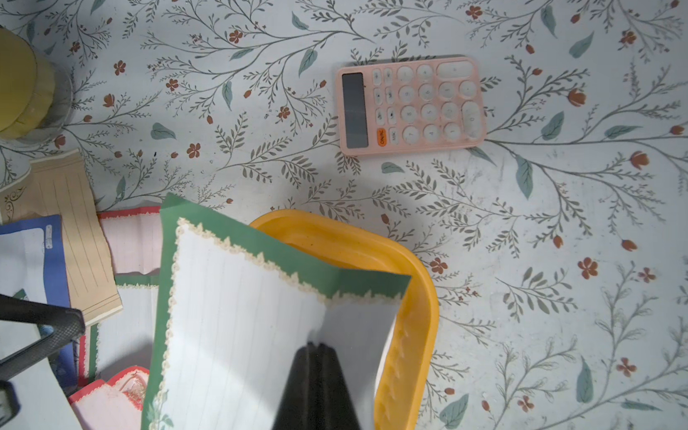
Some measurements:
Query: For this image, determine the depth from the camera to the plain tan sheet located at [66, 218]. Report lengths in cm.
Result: 27.5 centimeters
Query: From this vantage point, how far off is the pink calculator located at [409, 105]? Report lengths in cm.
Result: 27.9 centimeters
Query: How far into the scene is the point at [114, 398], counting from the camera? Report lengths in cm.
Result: 26.0 centimeters
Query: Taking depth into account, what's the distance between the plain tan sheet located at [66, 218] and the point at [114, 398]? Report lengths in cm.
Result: 18.0 centimeters
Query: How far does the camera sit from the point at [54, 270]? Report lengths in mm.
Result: 271 millimeters
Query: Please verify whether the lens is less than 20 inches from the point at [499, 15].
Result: yep
